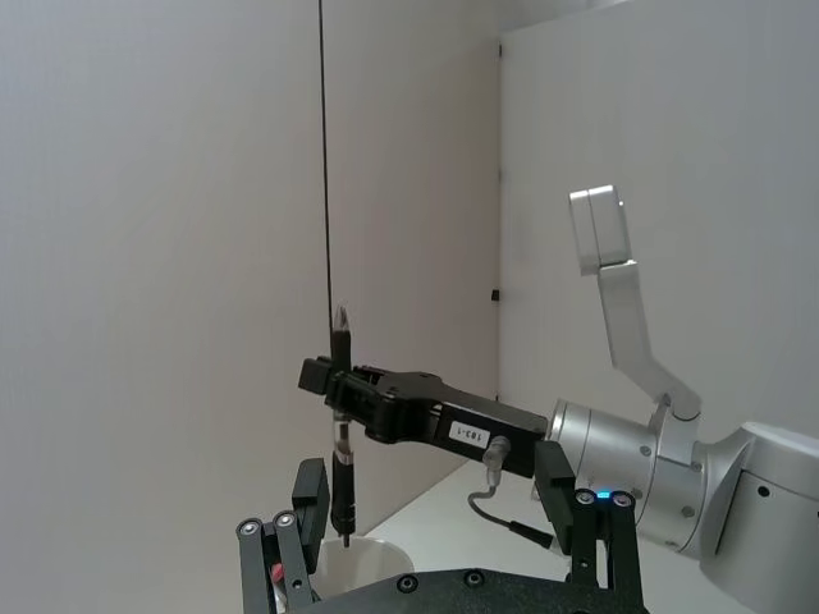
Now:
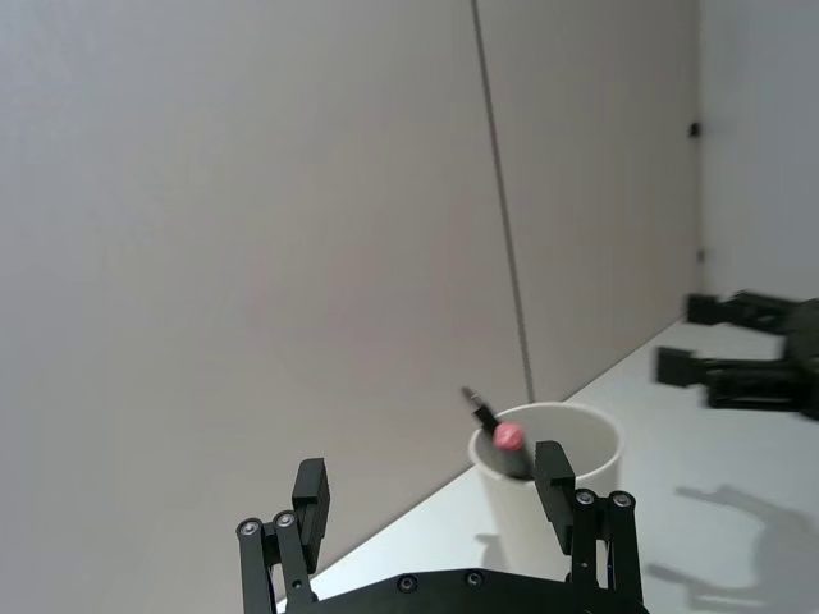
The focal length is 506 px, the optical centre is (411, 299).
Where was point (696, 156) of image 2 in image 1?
[497, 316]
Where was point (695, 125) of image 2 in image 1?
[497, 292]
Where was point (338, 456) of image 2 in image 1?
[127, 595]
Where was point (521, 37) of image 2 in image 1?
[363, 204]
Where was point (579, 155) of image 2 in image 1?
[402, 304]
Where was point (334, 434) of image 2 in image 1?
[127, 569]
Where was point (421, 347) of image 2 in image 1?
[238, 473]
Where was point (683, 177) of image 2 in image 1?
[487, 330]
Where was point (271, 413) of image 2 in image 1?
[56, 546]
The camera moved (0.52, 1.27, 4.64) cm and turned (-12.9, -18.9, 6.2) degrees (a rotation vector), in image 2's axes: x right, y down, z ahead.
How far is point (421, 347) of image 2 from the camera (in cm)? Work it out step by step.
Same point in image 1: (238, 473)
Lens distortion: small
Corrected for the turn = (238, 473) rotated by (12.9, 18.9, -6.2) degrees = (427, 354)
Parallax in y = 354 - 347 = 7 px, too small to triangulate
Estimated depth ≈ 42.1 cm
